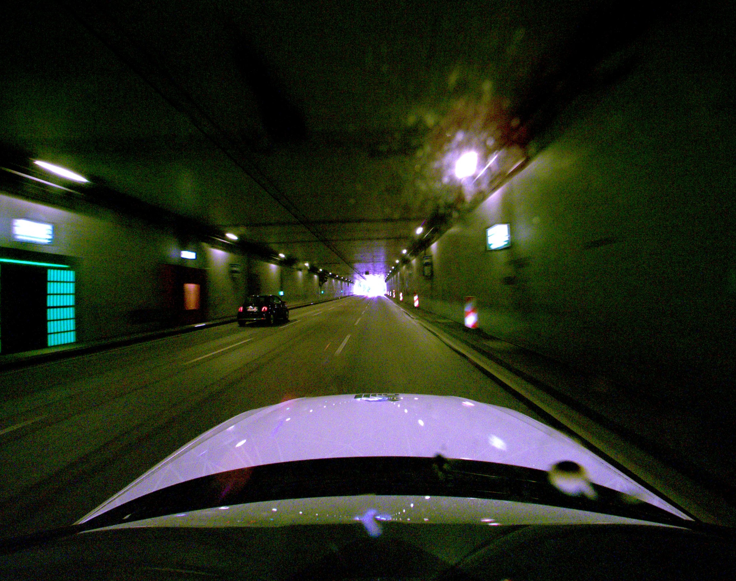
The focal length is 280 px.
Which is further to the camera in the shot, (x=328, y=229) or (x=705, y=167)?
(x=328, y=229)

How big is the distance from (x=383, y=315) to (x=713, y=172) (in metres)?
15.3

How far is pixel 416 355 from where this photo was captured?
6.59 meters

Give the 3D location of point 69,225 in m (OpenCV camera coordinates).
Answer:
(-9.08, -1.87, 8.24)

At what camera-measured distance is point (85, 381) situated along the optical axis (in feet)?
16.6

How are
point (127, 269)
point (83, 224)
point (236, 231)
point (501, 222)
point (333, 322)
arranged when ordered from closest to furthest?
point (501, 222) < point (83, 224) < point (127, 269) < point (333, 322) < point (236, 231)

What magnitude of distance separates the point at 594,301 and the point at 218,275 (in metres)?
17.0

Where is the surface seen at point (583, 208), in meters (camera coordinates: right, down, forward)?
(3.42, -1.30, 4.49)

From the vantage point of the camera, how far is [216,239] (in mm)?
15724

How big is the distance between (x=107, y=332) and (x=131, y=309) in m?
1.16

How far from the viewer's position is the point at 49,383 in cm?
494

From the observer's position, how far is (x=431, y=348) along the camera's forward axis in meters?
7.36

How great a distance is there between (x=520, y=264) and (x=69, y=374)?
9796 mm

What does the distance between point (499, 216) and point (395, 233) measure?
10.2 meters

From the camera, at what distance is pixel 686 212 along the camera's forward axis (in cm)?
301

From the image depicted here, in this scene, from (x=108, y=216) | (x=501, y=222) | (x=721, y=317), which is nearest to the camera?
(x=721, y=317)

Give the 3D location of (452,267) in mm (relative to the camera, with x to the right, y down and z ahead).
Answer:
(3559, -941, 12305)

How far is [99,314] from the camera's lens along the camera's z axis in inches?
355

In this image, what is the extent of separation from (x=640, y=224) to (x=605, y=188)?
817 mm

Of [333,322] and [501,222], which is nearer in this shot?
[501,222]

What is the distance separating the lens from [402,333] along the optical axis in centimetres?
998

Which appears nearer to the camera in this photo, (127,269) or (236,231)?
(127,269)

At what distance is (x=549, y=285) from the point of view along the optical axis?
5464 millimetres
